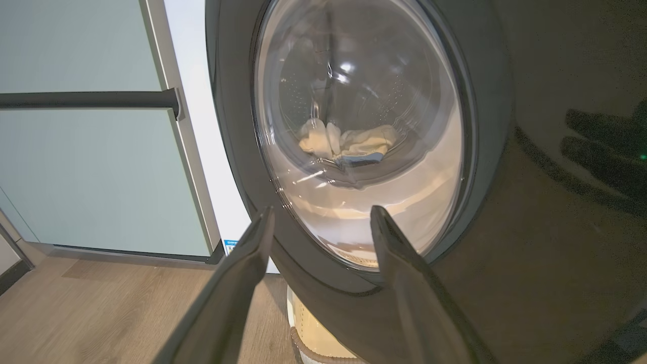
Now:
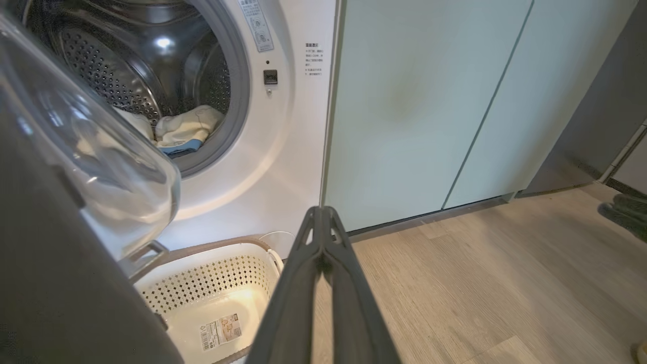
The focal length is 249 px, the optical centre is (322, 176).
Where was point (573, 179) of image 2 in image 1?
out of view
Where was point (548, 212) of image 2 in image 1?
out of view
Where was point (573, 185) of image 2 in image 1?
out of view
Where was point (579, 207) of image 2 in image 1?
out of view
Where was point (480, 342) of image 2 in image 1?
out of view
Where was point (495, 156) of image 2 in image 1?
out of view
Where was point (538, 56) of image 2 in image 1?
out of view
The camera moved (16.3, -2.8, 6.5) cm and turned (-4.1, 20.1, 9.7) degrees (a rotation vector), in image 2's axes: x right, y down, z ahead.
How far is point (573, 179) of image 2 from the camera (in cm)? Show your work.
Match in image 1: out of view, so can't triangulate
Estimated depth ≈ 104.7 cm
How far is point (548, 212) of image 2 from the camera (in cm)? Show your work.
Match in image 1: out of view, so can't triangulate
Estimated depth ≈ 96.3 cm
